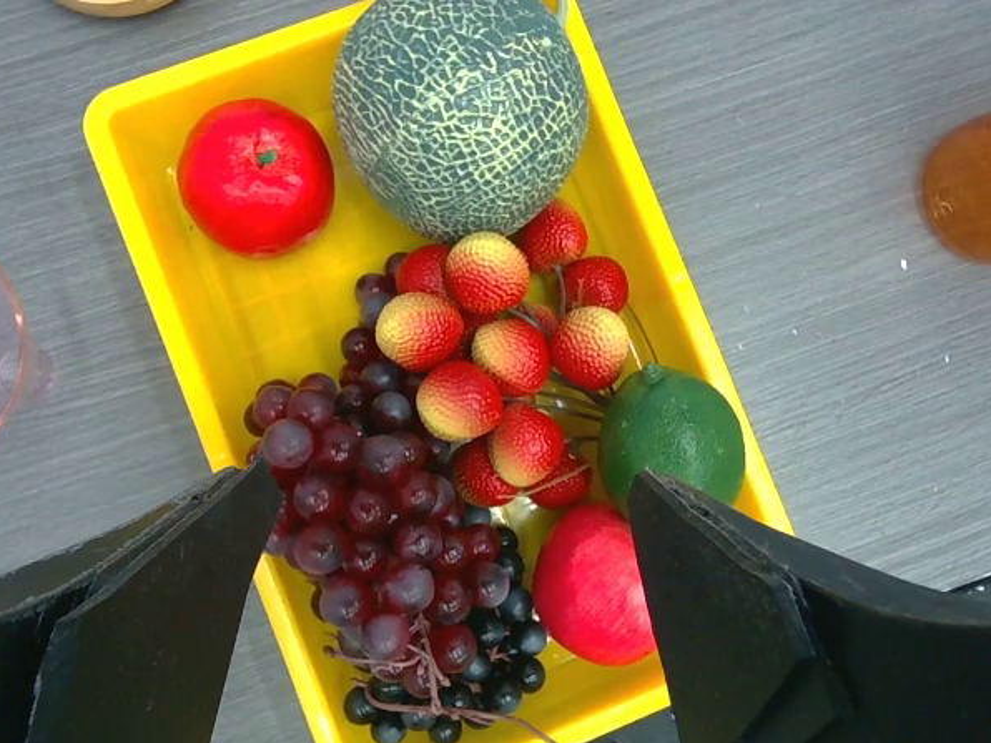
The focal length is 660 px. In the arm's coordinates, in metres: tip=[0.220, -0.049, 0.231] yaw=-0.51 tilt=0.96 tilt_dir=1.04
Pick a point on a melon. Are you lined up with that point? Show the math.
Melon: pixel (459, 95)
Where the gripper would land if lowered vertically: (440, 468)
Gap right in the picture ≈ 0.006 m
Gap up in the picture ≈ 0.148 m
Picture right, in the arm's axes = (cos(yaw), sin(yaw)) = (cos(-0.51), sin(-0.51)) = (0.873, -0.488)
Picture up, in the arm's axes = (-sin(yaw), cos(yaw)) = (0.488, 0.873)
Move = gap right × picture right + gap up × picture up = 0.006 × (0.873, -0.488) + 0.148 × (0.488, 0.873) = (0.077, 0.126) m
New position = tip + move = (0.220, -0.049) + (0.077, 0.126) = (0.297, 0.077) m
Distance to move = √(0.077² + 0.126²) = 0.148 m
Lined up (within 0.02 m)? 0.148 ≥ 0.02, so no
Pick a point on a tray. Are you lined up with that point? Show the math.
Tray: pixel (241, 323)
Where the gripper would land if lowered vertically: (440, 468)
Gap right in the picture ≈ -0.111 m
Gap up in the picture ≈ 0.079 m
Picture right, in the arm's axes = (cos(yaw), sin(yaw)) = (cos(-0.51), sin(-0.51)) = (0.873, -0.488)
Picture up, in the arm's axes = (-sin(yaw), cos(yaw)) = (0.488, 0.873)
Move = gap right × picture right + gap up × picture up = -0.111 × (0.873, -0.488) + 0.079 × (0.488, 0.873) = (-0.058, 0.123) m
New position = tip + move = (0.220, -0.049) + (-0.058, 0.123) = (0.162, 0.074) m
Distance to move = √((-0.058)² + 0.123²) = 0.136 m
Lined up (within 0.02 m)? 0.136 ≥ 0.02, so no
